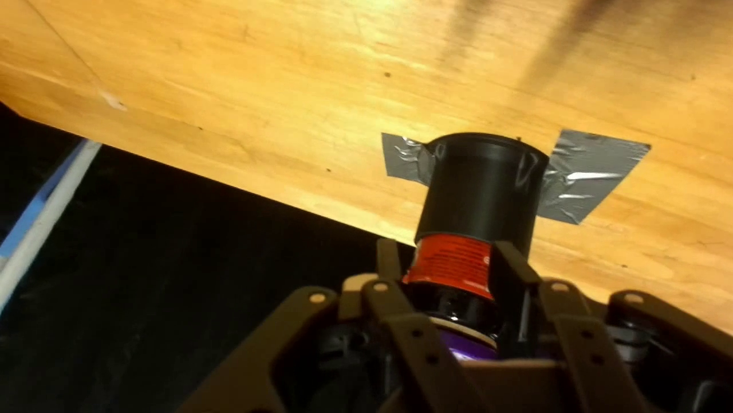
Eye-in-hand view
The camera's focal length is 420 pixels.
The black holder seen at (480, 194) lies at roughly 27.8 centimeters from the camera.
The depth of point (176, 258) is 77.7 centimeters.
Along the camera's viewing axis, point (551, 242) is 40.5 centimeters out.
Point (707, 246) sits 31.9 centimeters from the camera.
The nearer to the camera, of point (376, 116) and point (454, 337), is point (454, 337).
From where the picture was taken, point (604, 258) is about 39.6 centimeters away.
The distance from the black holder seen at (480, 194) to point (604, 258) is 19.7 centimeters.
